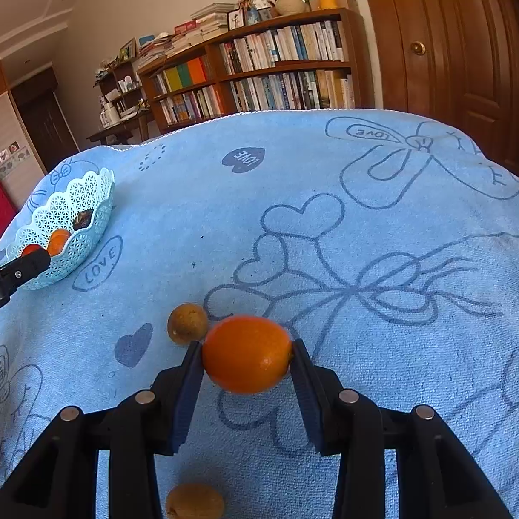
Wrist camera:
For this image, determine the depth of the small brownish fruit at (x=188, y=322).
A: 56 millimetres
B: 112 millimetres
C: 80 millimetres
D: 158 millimetres
-> D
what is distance between the blue towel at (x=422, y=274) and the orange at (x=245, y=351)
A: 71 millimetres
B: 141 millimetres
-> B
Would the orange at (x=245, y=351) go between two walls 20 millimetres apart?
A: Yes
B: No
-> B
